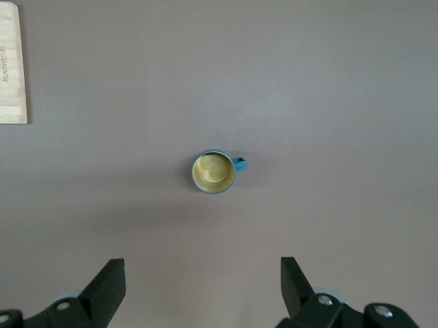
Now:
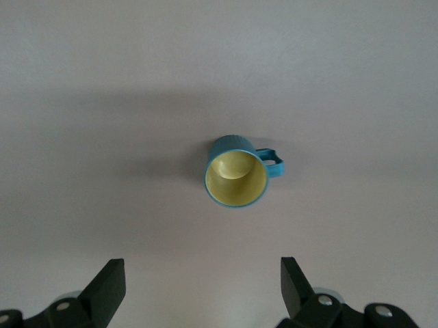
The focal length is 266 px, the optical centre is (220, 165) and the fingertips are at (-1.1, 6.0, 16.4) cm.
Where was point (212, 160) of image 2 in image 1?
[196, 160]
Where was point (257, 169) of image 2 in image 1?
[230, 171]
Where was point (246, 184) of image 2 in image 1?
[224, 182]
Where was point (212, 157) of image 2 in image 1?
[196, 160]
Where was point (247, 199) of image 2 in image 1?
[223, 188]
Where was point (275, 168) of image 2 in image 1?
[240, 164]
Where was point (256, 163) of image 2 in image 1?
[230, 167]
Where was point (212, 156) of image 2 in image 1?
[196, 159]
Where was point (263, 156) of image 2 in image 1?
[235, 162]
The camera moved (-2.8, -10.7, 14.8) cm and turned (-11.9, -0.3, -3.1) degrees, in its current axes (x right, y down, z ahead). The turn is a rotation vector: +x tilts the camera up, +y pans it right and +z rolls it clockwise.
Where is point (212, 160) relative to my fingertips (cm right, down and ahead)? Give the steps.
In image 1: (196, 160)
Lens distortion: small
With the camera's turn undone = (196, 160) rotated by (11.9, 0.3, 3.1) degrees = (199, 102)
Shift in y = 102 - 160 = -58 px
Pixels from centre = 102 - 165 = -63 px
Depth = (focal length * move down - pixels from centre * move ahead) / shift = (266 * (-10.7) - (-63) * 14.8) / (-58) = (-2846.2 - (-932.4)) / (-58) = -1913.8 / (-58) = 33.0 cm
Right of the camera = (x - centre x) * depth / focal length = (212 - 220) * 33.0 / 266 = -1.0 cm
Down from the camera = (y - centre y) * depth / focal length = (160 - 165) * 33.0 / 266 = -0.6 cm
From the fingertips = (right, down, depth) - fingertips = (-1.0, -0.6, 33.0) - (-1.1, 6.0, 16.4) = (0.1, -6.6, 16.6) cm
Between the fingers? no
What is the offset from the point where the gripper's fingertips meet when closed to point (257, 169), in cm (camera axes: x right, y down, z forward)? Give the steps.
In image 1: (230, 171)
Lens distortion: small
With the camera's turn undone = (230, 171) rotated by (11.9, 0.3, 3.1) degrees = (233, 116)
Shift in y = 116 - 169 = -53 px
Pixels from centre = 116 - 165 = -49 px
Depth = (focal length * move down - pixels from centre * move ahead) / shift = (266 * (-10.7) - (-49) * 14.8) / (-53) = (-2846.2 - (-725.2)) / (-53) = -2121 / (-53) = 40.0 cm
Right of the camera = (x - centre x) * depth / focal length = (257 - 220) * 40.0 / 266 = 5.6 cm
Down from the camera = (y - centre y) * depth / focal length = (169 - 165) * 40.0 / 266 = 0.6 cm
From the fingertips = (right, down, depth) - fingertips = (5.6, 0.6, 40.0) - (-1.1, 6.0, 16.4) = (6.7, -5.4, 23.6) cm
Between the fingers? no
